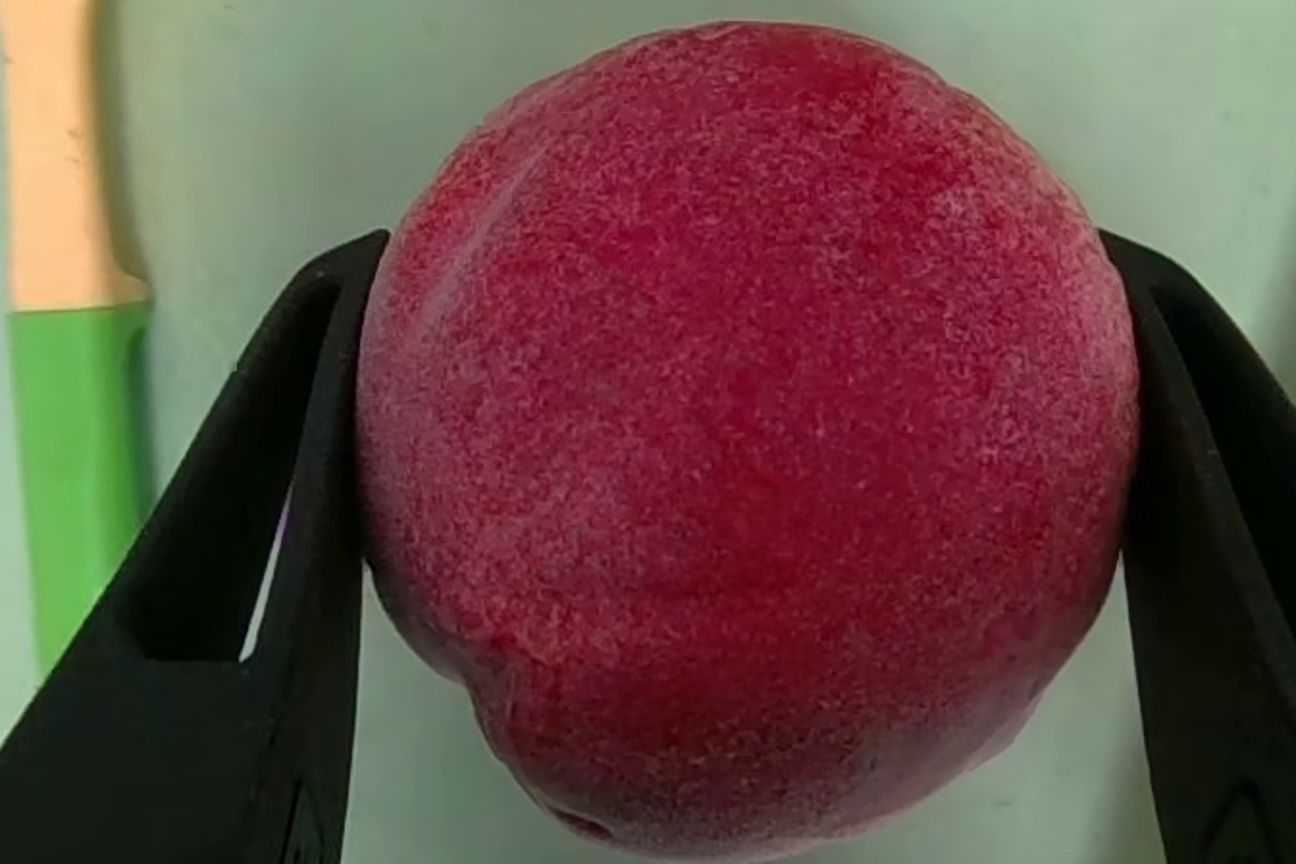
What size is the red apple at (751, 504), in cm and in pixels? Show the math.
Actual span ≈ 6.8 cm
Edges: (732, 23), (765, 856)
Apparent span = √((765 - 732)² + (856 - 23)²) = 834 px
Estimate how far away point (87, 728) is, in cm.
7.9
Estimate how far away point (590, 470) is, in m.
0.092
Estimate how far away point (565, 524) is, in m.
0.092
